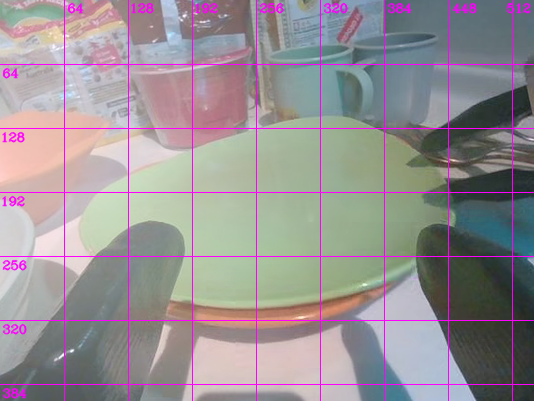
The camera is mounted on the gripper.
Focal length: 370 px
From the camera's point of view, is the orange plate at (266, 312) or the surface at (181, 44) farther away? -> the surface at (181, 44)
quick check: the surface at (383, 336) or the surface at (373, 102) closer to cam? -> the surface at (383, 336)
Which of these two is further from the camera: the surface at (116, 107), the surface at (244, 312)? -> the surface at (116, 107)
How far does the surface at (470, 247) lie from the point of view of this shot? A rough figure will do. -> 3in
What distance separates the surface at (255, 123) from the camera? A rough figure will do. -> 17in
